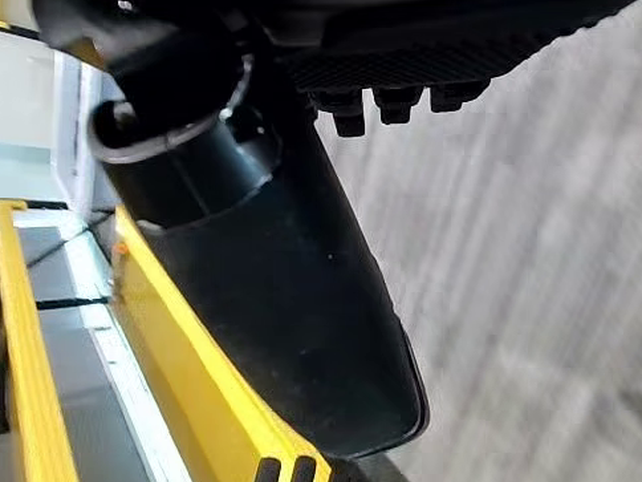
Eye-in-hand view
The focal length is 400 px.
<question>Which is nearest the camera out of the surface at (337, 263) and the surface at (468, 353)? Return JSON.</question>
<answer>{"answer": "surface at (337, 263)"}</answer>
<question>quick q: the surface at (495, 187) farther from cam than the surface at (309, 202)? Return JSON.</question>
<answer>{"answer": true}</answer>
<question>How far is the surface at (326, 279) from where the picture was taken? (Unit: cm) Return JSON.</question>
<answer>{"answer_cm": 6.6}</answer>
